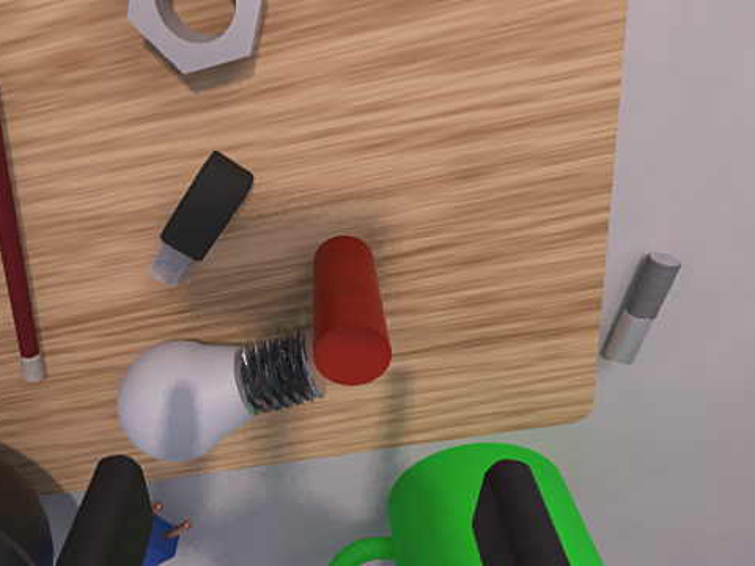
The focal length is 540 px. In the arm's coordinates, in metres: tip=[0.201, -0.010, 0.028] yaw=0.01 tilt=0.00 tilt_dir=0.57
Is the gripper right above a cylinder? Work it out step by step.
Cylinder: at (348, 313)
Spot straight below the gripper: (312, 252)
Error right in the picture ≈ 0.010 m
Error up in the picture ≈ 0.007 m (as if seen from straight overhead; perspective puts the point's pixel below the landing spot)
Picture right, in the arm's axes = (cos(yaw), sin(yaw)) = (cos(0.01), sin(0.01)) = (1.000, 0.010)
Picture up, in the arm's axes = (-sin(yaw), cos(yaw)) = (-0.010, 1.000)
Move = error right × picture right + error up × picture up = 0.010 × (1.000, 0.010) + 0.007 × (-0.010, 1.000) = (0.010, 0.007) m
Goal = tip + move = (0.201, -0.010) + (0.010, 0.007) = (0.211, -0.003) m
Length of the move = √(0.010² + 0.007²) = 0.012 m
Lined up (within 0.02 m)? 0.012 < 0.02, so yes
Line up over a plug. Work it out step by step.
Plug: at (200, 217)
Spot straight below the gripper: (312, 252)
Error right in the picture ≈ -0.036 m
Error up in the picture ≈ 0.019 m
Picture right, in the arm's axes = (cos(yaw), sin(yaw)) = (cos(0.01), sin(0.01)) = (1.000, 0.010)
Picture up, in the arm's axes = (-sin(yaw), cos(yaw)) = (-0.010, 1.000)
Move = error right × picture right + error up × picture up = -0.036 × (1.000, 0.010) + 0.019 × (-0.010, 1.000) = (-0.036, 0.019) m
Goal = tip + move = (0.201, -0.010) + (-0.036, 0.019) = (0.165, 0.009) m
Length of the move = √((-0.036)² + 0.019²) = 0.041 m
Already lined up (within 0.02 m)? 0.041 ≥ 0.02, so no
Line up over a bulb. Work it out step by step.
Bulb: at (211, 392)
Spot straight below the gripper: (312, 252)
Error right in the picture ≈ -0.034 m
Error up in the picture ≈ -0.035 m
Picture right, in the arm's axes = (cos(yaw), sin(yaw)) = (cos(0.01), sin(0.01)) = (1.000, 0.010)
Picture up, in the arm's axes = (-sin(yaw), cos(yaw)) = (-0.010, 1.000)
Move = error right × picture right + error up × picture up = -0.034 × (1.000, 0.010) + (-0.035) × (-0.010, 1.000) = (-0.034, -0.035) m
Goal = tip + move = (0.201, -0.010) + (-0.034, -0.035) = (0.167, -0.045) m
Length of the move = √((-0.034)² + (-0.035)²) = 0.049 m
Already lined up (within 0.02 m)? 0.049 ≥ 0.02, so no
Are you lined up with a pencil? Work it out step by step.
Pencil: at (3, 206)
Spot straight below the gripper: (312, 252)
Error right in the picture ≈ -0.101 m
Error up in the picture ≈ 0.021 m
Picture right, in the arm's axes = (cos(yaw), sin(yaw)) = (cos(0.01), sin(0.01)) = (1.000, 0.010)
Picture up, in the arm's axes = (-sin(yaw), cos(yaw)) = (-0.010, 1.000)
Move = error right × picture right + error up × picture up = -0.101 × (1.000, 0.010) + 0.021 × (-0.010, 1.000) = (-0.101, 0.020) m
Goal = tip + move = (0.201, -0.010) + (-0.101, 0.020) = (0.100, 0.010) m
Length of the move = √((-0.101)² + 0.020²) = 0.103 m
Lined up (within 0.02 m)? 0.103 ≥ 0.02, so no
